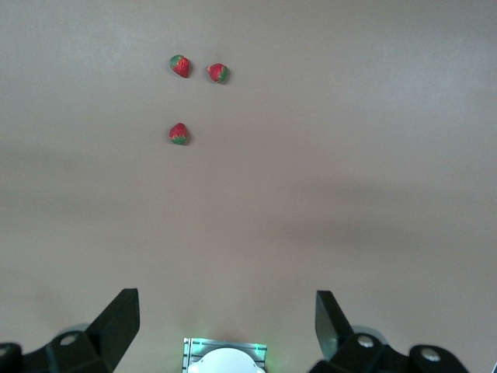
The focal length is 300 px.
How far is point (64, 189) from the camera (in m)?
0.59
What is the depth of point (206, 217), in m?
0.62
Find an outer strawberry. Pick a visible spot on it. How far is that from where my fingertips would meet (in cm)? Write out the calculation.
Where the fingertips would meet: at (230, 297), depth ≈ 16.4 cm
Outer strawberry: at (180, 64), depth ≈ 51.3 cm
Ahead = object depth − fingertip depth = 51.3 − 16.4 = 34.9 cm
Right of the fingertips ≈ -10.9 cm
Down from the fingertips ≈ -27.2 cm
Distance = √(ahead² + right² + down²) = √(34.9² + (-10.9)² + (-27.2)²) = 45.6 cm
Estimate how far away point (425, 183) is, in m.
0.61
